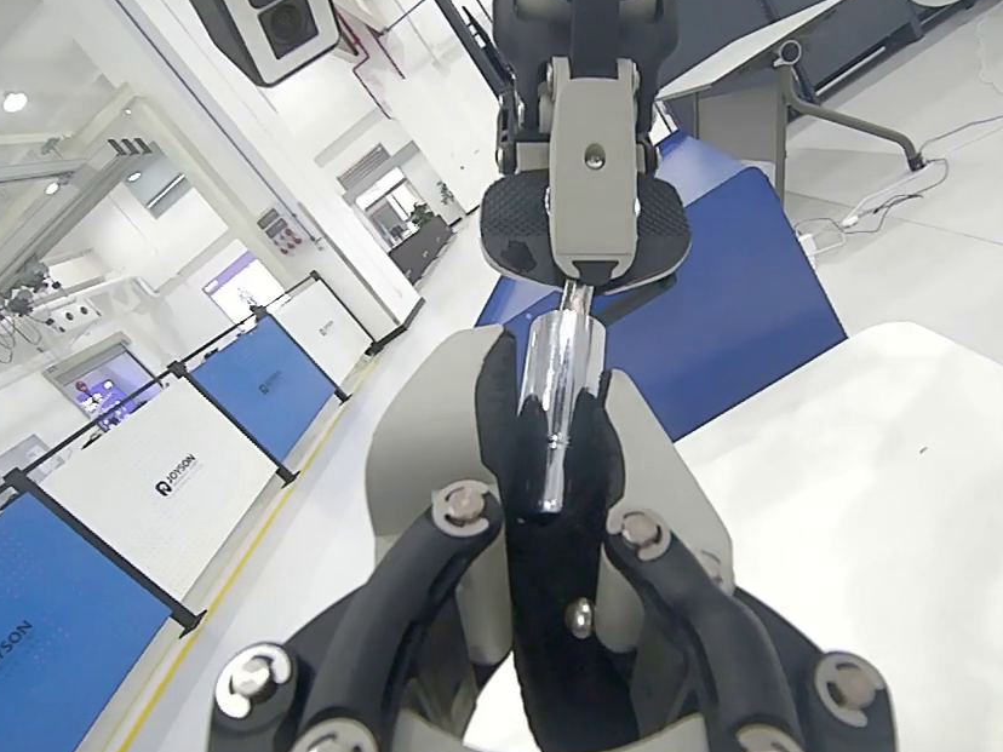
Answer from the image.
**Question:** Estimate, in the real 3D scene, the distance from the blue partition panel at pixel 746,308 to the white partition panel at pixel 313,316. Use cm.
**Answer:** 580.8

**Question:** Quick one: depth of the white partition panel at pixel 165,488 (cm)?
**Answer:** 341.9

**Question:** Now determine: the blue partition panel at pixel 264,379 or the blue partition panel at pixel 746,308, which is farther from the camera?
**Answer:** blue partition panel at pixel 264,379

